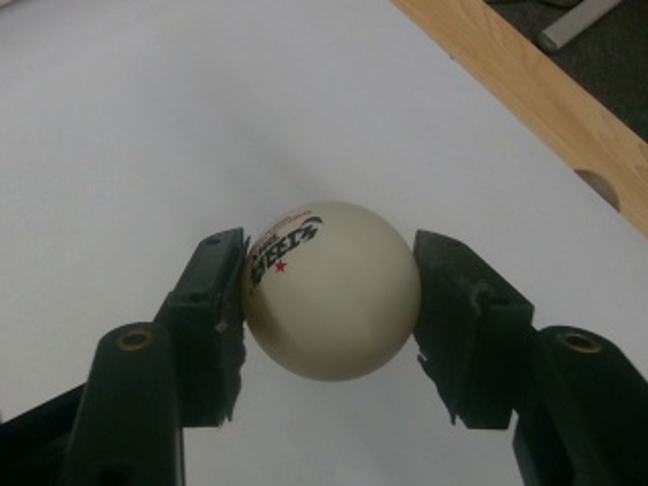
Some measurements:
**Question:** As seen in the photo, which lies farther from the camera: the spot at pixel <187, 49> or the white ball at <329, 290>?
**Answer:** the spot at pixel <187, 49>

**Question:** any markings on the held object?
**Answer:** Yes, it has black and red printing with a small red star.

**Question:** If I'm looking through this camera, how far away is the spot at pixel <221, 266>?
**Answer:** ~8.7 cm

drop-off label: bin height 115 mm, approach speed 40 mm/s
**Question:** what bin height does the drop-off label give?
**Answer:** The label gives a bin height of 115 mm.

**Question:** How far back from the lens is the spot at pixel <509, 33>?
**Answer:** ~40.5 cm

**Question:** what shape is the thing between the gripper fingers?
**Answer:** round, like a sphere

**Question:** Do you think the spot at pixel <397, 438> or the spot at pixel <199, 359> is closer to the camera?
**Answer:** the spot at pixel <199, 359>

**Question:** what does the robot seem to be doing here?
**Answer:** It looks like it's gripping a ball between its two fingers, over a white surface.

